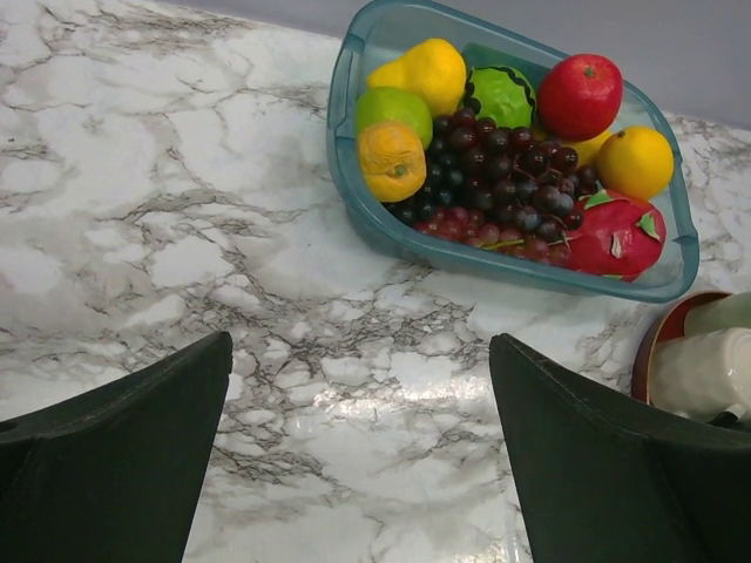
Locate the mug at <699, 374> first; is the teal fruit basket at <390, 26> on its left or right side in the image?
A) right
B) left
B) left
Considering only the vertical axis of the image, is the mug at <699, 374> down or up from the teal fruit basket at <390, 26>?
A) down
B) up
A) down
